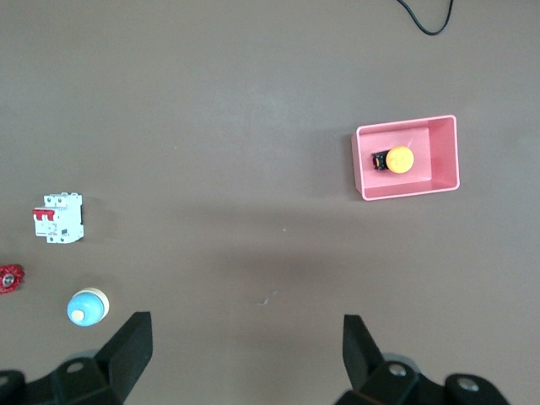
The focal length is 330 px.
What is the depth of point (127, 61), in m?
0.528
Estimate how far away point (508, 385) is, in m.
0.600
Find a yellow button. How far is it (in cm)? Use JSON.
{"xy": [400, 158], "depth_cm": 46.2}
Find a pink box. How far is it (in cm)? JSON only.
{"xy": [430, 137], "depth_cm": 53.6}
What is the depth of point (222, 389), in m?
0.610
